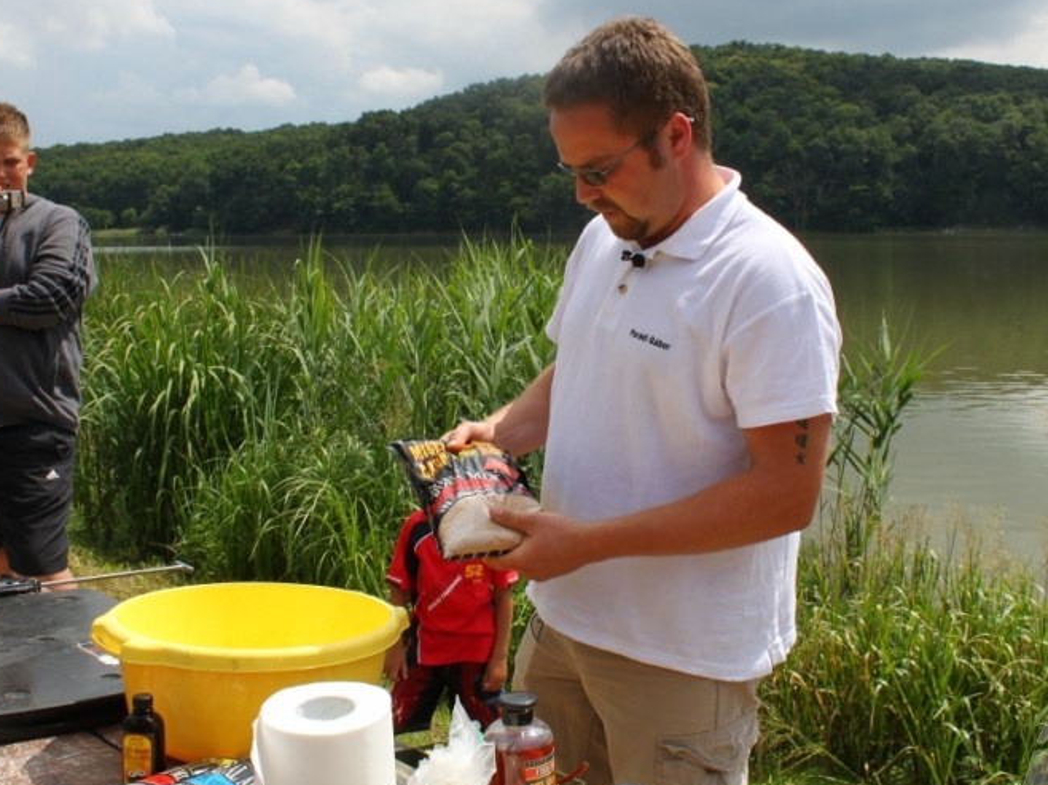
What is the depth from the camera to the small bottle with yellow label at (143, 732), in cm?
162.9
